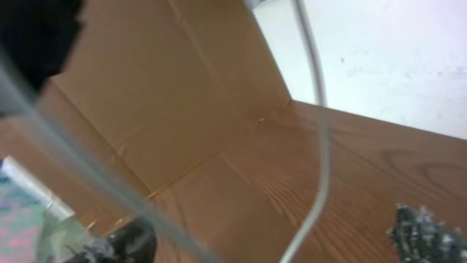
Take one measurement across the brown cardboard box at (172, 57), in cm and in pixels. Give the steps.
Physical size ≈ 64.1 cm
Opposite edges: (71, 130), (245, 7)
Apparent size = √((245 − 71)² + (130 − 7)²) = 213 px
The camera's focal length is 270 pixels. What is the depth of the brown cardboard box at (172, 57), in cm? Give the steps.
Depth = focal length × physical size ÷ apparent size = 270 × 64.1 ÷ 213 = 81.3 cm
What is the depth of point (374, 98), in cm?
66.9
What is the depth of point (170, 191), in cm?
88.0
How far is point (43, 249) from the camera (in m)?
0.812
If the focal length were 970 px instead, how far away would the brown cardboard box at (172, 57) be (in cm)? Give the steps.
Depth = focal length × physical size ÷ apparent size = 970 × 64.1 ÷ 213 = 291.9 cm
